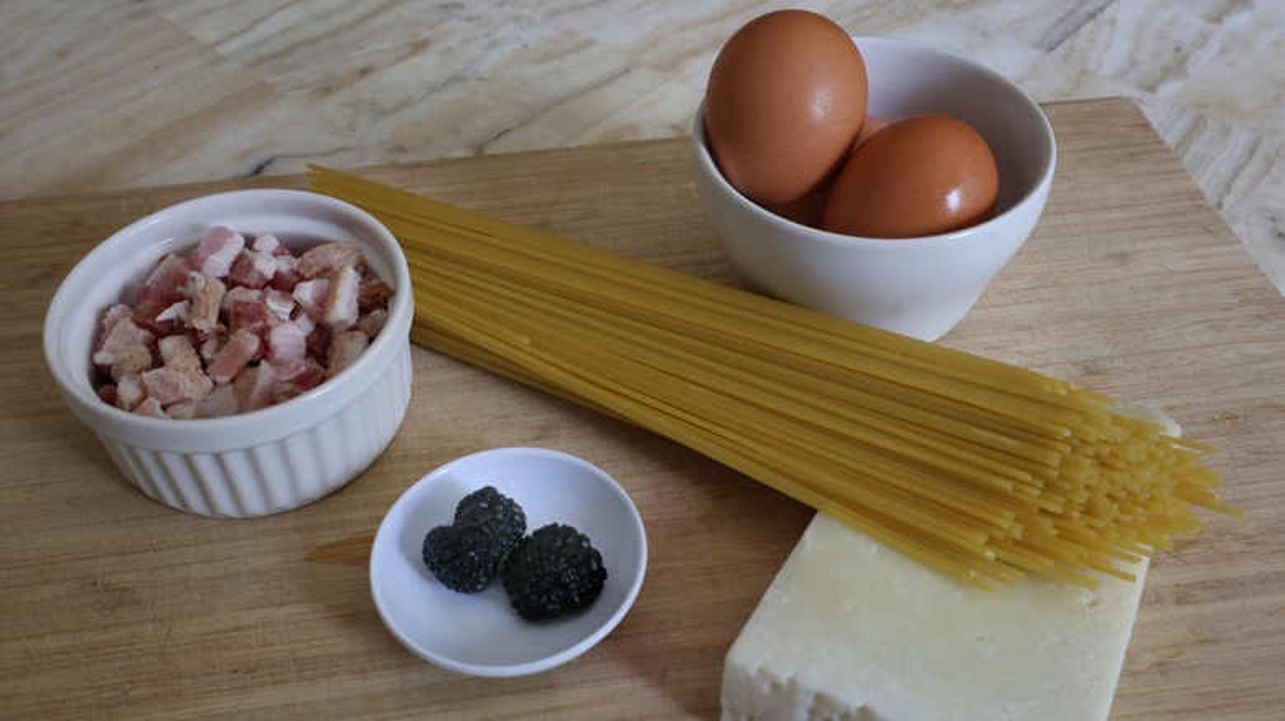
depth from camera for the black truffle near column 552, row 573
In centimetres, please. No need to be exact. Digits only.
44
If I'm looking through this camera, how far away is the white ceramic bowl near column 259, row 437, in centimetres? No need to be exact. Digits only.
45
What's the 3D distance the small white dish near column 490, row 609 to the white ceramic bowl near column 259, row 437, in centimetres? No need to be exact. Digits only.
7
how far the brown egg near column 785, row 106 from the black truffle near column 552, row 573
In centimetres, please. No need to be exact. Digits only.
14
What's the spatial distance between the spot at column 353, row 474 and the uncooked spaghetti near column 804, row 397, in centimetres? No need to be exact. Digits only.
12
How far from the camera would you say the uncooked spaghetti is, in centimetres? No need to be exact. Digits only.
48
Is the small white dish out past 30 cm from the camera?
Yes
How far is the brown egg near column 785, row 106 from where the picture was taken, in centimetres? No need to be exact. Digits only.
48
